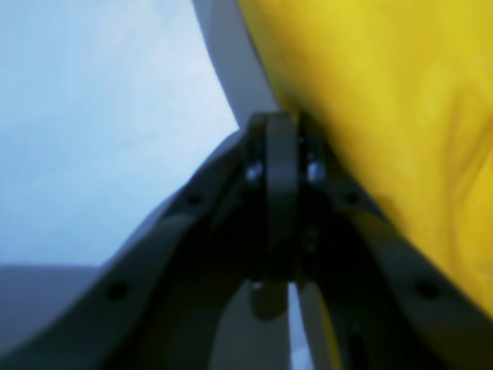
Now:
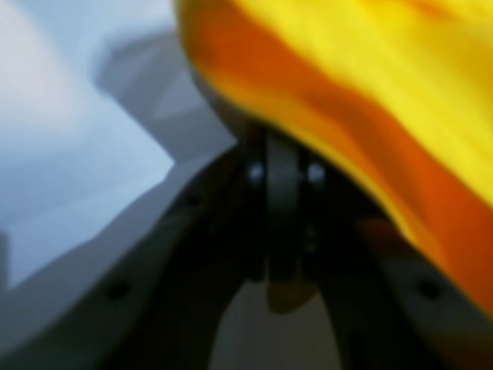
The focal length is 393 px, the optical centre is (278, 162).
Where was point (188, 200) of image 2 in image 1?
on the gripper
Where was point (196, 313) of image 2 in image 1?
on the gripper
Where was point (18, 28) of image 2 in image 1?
out of view
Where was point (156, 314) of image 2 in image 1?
on the gripper
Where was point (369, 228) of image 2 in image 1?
on the gripper
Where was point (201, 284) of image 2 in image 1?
on the gripper
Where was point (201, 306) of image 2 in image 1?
on the gripper
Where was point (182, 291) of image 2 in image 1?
on the gripper
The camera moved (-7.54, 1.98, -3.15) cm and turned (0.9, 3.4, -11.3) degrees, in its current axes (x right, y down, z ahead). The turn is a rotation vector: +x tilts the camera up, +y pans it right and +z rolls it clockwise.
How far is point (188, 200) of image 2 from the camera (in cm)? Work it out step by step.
Match in image 1: it moves with the camera, so can't triangulate
Depth: about 8.7 cm
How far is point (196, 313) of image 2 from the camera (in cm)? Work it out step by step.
Match in image 1: it moves with the camera, so can't triangulate
Depth: about 7.7 cm
